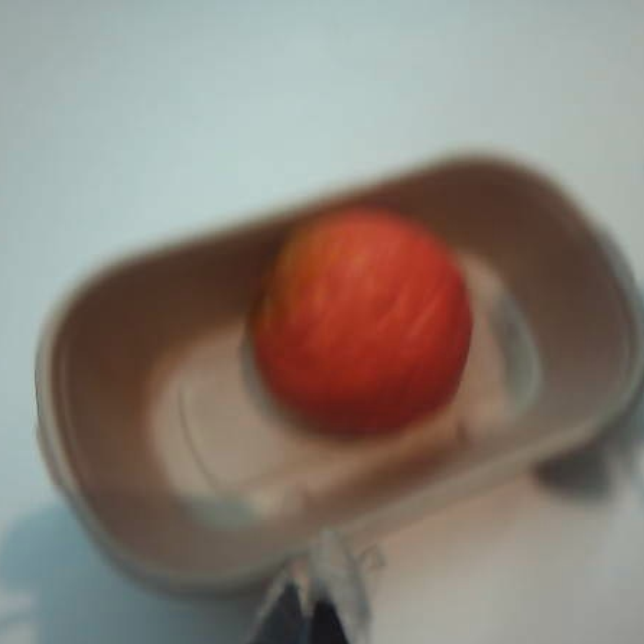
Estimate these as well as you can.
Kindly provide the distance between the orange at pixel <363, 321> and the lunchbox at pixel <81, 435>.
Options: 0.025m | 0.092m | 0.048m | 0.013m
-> 0.092m
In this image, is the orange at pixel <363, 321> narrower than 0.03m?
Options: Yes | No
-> No
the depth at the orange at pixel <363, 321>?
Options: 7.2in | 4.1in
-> 7.2in
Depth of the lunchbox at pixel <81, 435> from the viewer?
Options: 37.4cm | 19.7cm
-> 19.7cm
